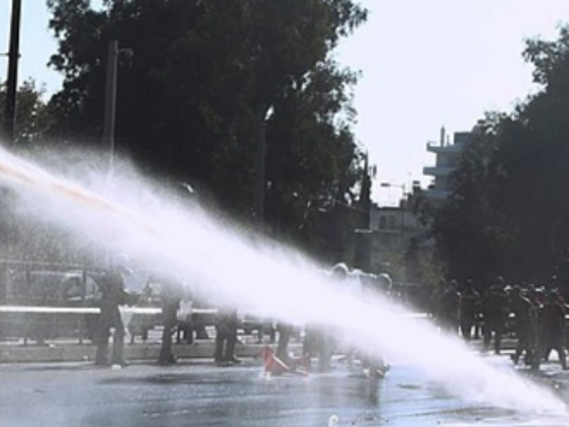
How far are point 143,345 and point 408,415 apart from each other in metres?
19.0

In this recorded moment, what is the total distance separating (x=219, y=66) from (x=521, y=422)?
38.8 m

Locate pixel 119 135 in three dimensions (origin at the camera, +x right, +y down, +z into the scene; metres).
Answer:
(-5.38, -2.55, 62.99)

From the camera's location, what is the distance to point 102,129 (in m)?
62.0

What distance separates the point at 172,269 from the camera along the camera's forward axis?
3877 centimetres

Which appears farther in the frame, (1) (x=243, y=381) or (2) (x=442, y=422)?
(1) (x=243, y=381)

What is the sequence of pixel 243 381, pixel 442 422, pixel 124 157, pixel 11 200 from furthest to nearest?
pixel 124 157 > pixel 11 200 > pixel 243 381 > pixel 442 422

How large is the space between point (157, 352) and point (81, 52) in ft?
79.6

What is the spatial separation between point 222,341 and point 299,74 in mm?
27360

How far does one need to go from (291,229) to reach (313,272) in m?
10.9

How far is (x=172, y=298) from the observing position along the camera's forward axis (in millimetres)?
39027

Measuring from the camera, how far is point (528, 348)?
44.3 m

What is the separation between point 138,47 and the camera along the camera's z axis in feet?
206

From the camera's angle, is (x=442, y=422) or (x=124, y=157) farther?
(x=124, y=157)

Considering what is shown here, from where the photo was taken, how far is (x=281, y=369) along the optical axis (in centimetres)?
3520

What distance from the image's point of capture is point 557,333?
4327cm

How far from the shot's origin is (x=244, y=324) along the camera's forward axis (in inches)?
1925

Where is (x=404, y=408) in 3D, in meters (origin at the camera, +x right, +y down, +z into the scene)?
(1.64, 2.67, 26.57)

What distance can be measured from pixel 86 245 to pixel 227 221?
24.9ft

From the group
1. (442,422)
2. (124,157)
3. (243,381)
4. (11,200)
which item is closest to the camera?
(442,422)

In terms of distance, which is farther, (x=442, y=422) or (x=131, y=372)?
(x=131, y=372)

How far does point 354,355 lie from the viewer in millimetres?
39309

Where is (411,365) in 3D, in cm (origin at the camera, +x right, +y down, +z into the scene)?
(269, 323, 4127)
